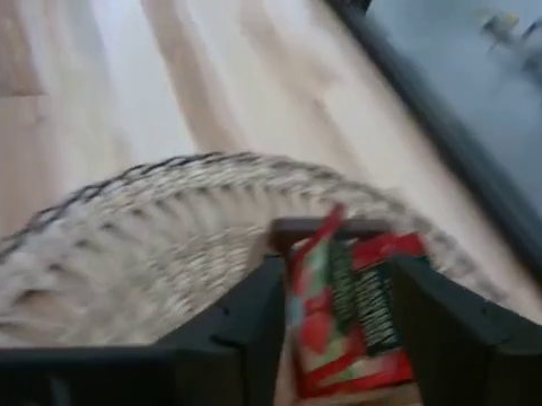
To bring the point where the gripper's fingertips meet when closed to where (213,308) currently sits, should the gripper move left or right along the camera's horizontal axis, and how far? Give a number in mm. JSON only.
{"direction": "left", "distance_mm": 31}

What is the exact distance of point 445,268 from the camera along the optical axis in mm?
267

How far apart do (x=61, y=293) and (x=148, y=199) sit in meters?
0.073

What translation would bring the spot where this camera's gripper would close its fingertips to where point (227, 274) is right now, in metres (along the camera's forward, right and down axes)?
(0.122, -0.047, 0.025)

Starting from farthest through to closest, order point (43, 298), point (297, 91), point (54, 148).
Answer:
1. point (297, 91)
2. point (54, 148)
3. point (43, 298)

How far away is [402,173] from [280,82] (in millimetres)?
143

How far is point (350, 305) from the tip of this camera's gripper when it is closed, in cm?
6.9

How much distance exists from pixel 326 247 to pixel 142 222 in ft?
0.396

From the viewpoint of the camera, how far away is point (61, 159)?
0.255 m

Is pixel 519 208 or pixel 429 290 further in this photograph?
pixel 519 208

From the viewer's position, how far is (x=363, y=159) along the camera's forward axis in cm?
32.0

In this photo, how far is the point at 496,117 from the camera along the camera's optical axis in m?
2.020

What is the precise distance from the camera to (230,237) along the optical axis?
0.802 ft

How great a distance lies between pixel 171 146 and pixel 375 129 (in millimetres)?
189

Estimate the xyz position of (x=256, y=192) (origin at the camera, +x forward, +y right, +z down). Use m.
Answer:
(0.269, -0.010, -0.008)

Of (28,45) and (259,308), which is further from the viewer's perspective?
(28,45)

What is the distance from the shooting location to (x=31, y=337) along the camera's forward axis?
190mm

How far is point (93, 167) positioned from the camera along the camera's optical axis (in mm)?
256

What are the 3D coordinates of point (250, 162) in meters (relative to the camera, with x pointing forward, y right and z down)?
(0.282, -0.015, -0.030)

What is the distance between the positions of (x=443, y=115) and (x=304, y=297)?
0.907 feet

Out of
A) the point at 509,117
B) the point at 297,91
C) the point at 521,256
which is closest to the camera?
the point at 521,256

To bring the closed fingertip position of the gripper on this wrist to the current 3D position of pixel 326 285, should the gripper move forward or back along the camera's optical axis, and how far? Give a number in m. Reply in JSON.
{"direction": "forward", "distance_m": 0.067}

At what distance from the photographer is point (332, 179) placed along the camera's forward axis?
29.2 centimetres

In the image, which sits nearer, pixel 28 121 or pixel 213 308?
pixel 213 308

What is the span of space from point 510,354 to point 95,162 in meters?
0.263

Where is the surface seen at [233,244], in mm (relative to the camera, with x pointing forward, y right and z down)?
(242, -24, 27)

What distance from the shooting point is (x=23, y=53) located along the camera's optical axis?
0.982 ft
